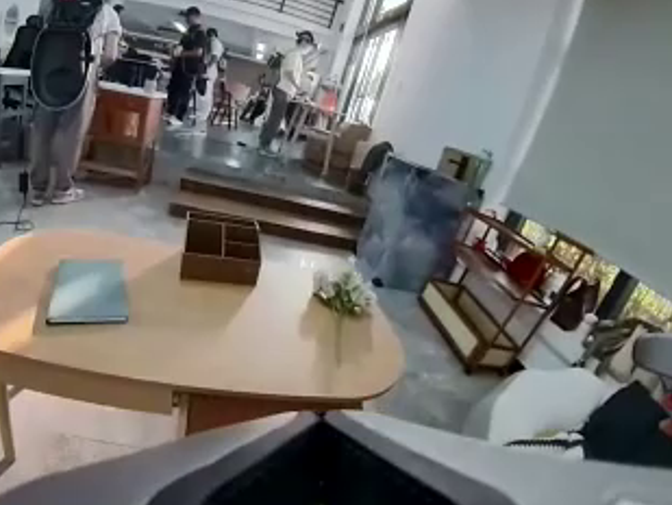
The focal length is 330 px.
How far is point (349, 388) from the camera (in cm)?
58.2
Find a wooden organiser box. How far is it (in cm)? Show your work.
Position in the image: (222, 249)
Endpoints: (184, 244), (260, 251)
Span in the image = √((260 − 184)² + (251 − 244)²) = 76 px
Real span ≈ 19.6 cm
Depth = focal length × real span / span in the image = 330 × 19.6 / 76 = 85.1 cm
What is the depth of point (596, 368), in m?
1.06
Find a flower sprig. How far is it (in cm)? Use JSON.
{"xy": [344, 294], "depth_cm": 80.5}
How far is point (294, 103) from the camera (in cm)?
371.6
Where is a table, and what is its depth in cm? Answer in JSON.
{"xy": [185, 345], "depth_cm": 56.2}
